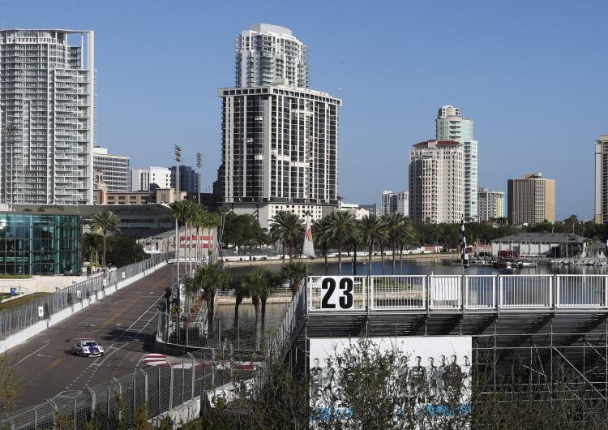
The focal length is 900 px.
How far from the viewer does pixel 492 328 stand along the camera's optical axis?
27.1 meters

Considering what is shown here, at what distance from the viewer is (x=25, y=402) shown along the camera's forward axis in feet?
111

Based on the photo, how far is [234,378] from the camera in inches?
645

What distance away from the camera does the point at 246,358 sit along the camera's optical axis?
41.8 m

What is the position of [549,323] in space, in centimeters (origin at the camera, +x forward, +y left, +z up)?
(2678, -736, -325)

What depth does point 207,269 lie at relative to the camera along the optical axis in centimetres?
5936

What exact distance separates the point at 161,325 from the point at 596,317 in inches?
1244

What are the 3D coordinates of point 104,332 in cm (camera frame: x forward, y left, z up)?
(5751, 1276, -752)

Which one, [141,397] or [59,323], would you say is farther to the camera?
[59,323]

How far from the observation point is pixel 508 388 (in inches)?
1088

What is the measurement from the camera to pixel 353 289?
2443 cm

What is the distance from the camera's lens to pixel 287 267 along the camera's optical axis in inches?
2784

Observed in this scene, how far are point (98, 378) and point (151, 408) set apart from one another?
1667 cm

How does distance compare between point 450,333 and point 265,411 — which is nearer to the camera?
point 265,411

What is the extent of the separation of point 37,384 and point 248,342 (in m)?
11.4

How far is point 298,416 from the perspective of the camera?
51.9ft

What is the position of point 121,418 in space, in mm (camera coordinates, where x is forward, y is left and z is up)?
(17159, 3503, -3893)

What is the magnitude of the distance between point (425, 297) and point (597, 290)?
5368 millimetres

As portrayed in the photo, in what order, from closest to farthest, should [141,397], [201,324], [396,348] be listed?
[396,348] → [141,397] → [201,324]

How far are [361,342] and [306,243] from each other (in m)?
14.2

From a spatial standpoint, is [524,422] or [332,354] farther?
[332,354]

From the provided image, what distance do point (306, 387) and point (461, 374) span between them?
289 centimetres

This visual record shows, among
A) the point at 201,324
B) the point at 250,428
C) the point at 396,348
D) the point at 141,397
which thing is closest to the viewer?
the point at 250,428
